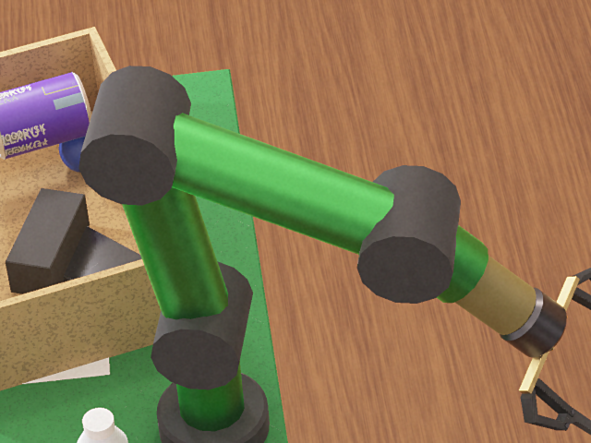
Quick one: the point at 522,116 nearer the lens than the point at 27,256? -> Nope
Quick one: the block at pixel 47,241 nearer the lens than the point at 309,10? -> Yep
Quick one: the point at 538,258 nearer the lens than the point at 438,220? -> Nope
Quick one: the point at 555,334 nearer the lens than the point at 308,421? -> Yep
what's the real distance the point at 555,334 to the block at pixel 47,241
Answer in a sentence. -> The direct distance between the point at 555,334 and the block at pixel 47,241 works out to 0.63 m.
need distance the point at 522,116 to the point at 438,220
Answer in a sentence. -> The vector from the point at 522,116 to the point at 438,220 has a length of 2.01 m.
